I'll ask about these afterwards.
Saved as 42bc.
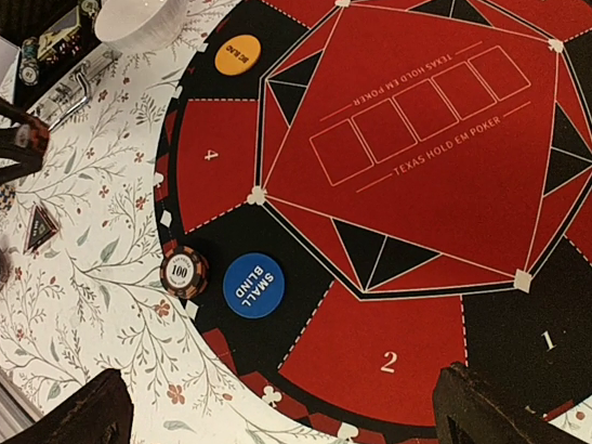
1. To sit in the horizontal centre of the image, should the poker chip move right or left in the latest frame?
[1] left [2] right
2
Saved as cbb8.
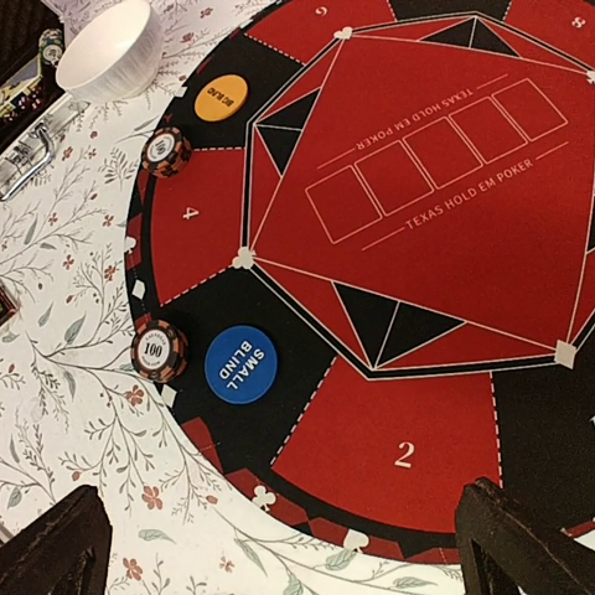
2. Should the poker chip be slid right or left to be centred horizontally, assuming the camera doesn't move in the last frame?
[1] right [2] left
1
